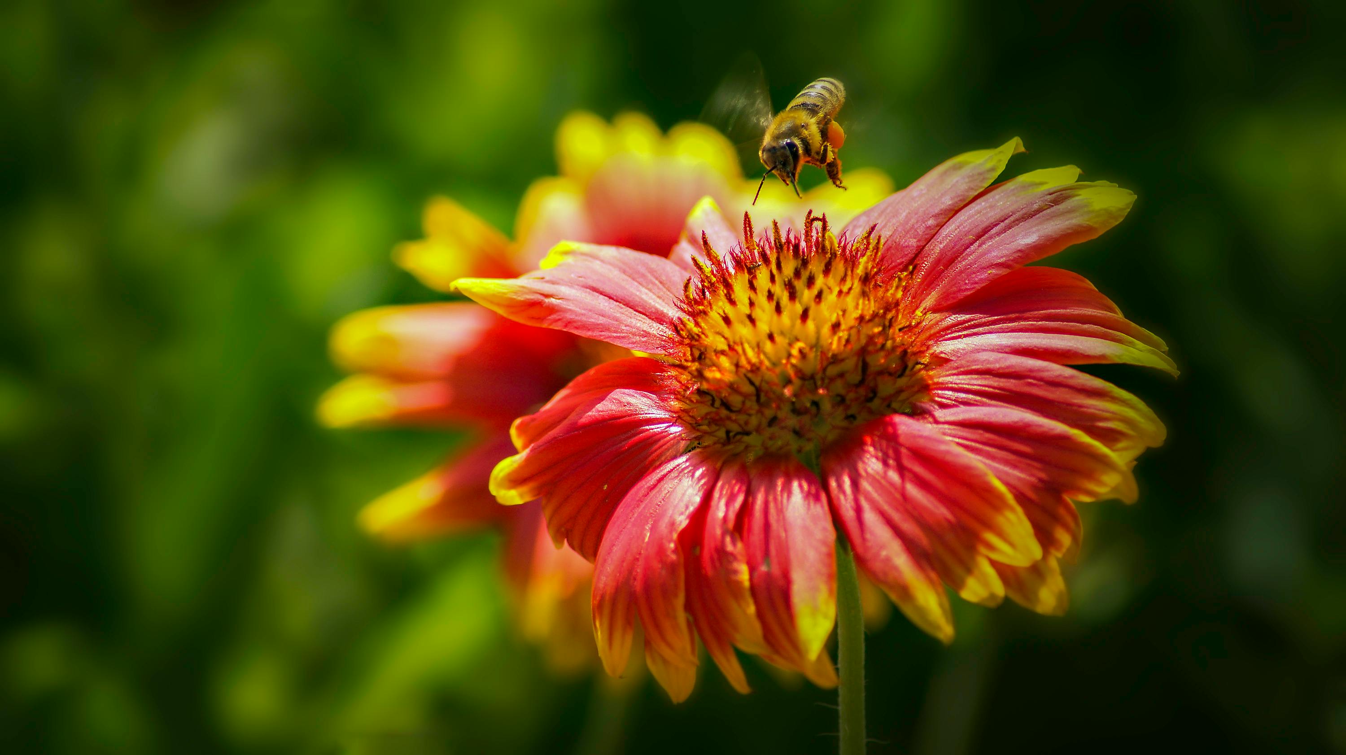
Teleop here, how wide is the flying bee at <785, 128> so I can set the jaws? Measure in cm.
1.4 centimeters
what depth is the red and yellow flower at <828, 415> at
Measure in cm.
12.3 centimeters
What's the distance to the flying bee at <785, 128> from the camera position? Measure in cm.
13.7 centimeters
